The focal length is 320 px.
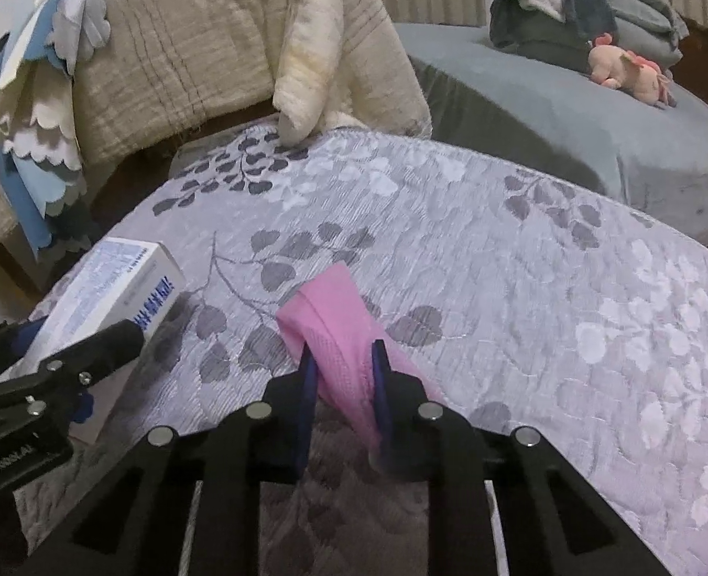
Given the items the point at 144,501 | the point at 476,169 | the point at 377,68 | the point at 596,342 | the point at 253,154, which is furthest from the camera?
the point at 377,68

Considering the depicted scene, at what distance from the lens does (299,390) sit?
0.092 meters

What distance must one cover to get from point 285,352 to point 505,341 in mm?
113

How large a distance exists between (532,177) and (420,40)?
119.7 cm

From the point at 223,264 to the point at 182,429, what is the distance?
114 mm

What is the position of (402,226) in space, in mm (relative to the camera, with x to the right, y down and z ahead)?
(32, -40, 210)

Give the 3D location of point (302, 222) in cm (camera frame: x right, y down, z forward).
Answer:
(-3.7, -4.7, 22.5)

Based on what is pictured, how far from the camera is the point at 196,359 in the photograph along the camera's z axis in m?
0.162

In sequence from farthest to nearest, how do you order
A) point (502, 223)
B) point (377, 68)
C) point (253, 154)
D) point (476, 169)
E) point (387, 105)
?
1. point (387, 105)
2. point (377, 68)
3. point (253, 154)
4. point (476, 169)
5. point (502, 223)

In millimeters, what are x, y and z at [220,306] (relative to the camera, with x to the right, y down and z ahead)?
(-81, 12, 184)

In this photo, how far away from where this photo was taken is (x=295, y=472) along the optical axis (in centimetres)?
6.6

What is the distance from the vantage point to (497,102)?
530mm

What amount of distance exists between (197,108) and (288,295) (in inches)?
12.32

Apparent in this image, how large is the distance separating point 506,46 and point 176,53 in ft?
4.056

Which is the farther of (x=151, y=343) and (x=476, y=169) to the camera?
(x=476, y=169)

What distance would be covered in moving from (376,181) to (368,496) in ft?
0.709

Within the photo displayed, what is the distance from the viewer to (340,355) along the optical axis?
11.1 cm

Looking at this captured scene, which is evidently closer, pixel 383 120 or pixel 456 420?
pixel 456 420

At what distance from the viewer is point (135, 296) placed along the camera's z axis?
0.403 ft

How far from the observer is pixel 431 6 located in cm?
157.4

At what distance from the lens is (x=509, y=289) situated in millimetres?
168

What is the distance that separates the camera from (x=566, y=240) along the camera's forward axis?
0.602 feet

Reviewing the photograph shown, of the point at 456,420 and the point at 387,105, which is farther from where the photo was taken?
the point at 387,105
